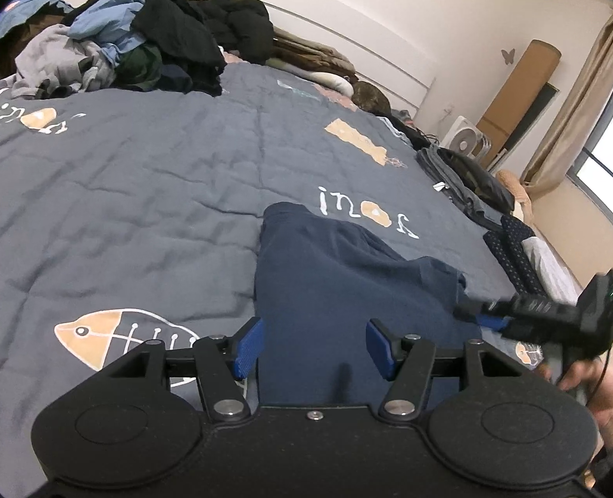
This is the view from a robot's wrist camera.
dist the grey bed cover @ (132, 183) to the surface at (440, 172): 0.854 meters
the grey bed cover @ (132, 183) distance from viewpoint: 0.251 meters
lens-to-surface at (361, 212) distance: 0.438 meters
